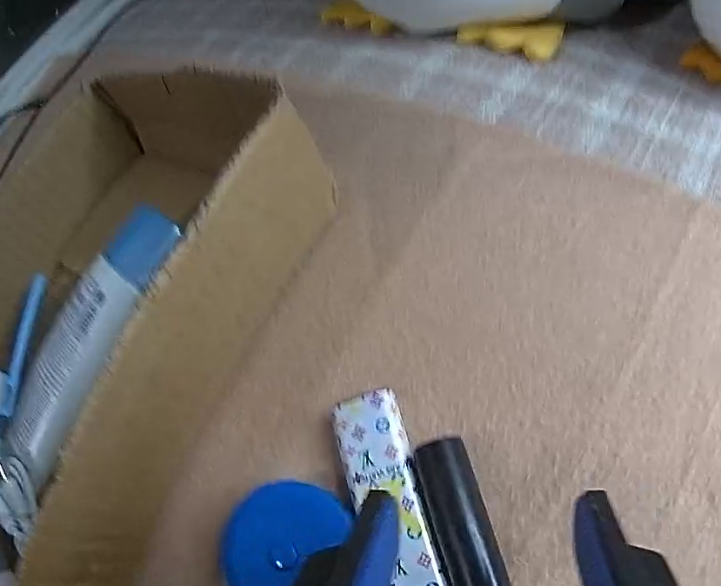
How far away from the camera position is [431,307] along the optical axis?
0.637ft

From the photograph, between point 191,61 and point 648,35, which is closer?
point 648,35

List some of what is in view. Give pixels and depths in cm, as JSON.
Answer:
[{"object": "blue disc", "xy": [281, 536], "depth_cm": 15.9}, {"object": "patterned lighter", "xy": [377, 449], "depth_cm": 16.5}, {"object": "box", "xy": [203, 320], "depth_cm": 17.4}, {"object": "black cylinder", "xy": [465, 529], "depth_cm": 14.3}]

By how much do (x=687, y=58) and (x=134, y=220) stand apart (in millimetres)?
270

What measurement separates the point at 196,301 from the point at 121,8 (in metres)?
0.503

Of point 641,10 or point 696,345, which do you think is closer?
point 696,345

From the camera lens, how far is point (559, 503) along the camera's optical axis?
5.81 inches

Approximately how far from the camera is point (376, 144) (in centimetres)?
24.5

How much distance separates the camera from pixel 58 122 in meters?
0.253

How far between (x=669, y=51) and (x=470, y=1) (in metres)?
0.107

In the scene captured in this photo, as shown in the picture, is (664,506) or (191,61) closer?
(664,506)

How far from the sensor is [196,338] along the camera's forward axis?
17.4 cm

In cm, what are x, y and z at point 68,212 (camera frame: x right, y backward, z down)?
(-17.0, -27.5, -5.0)

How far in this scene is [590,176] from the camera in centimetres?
20.1

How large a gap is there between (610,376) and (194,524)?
160 mm

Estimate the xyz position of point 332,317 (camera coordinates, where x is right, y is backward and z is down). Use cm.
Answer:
(-1.1, -20.6, 0.9)

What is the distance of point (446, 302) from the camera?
0.193 meters

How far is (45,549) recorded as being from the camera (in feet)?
0.430
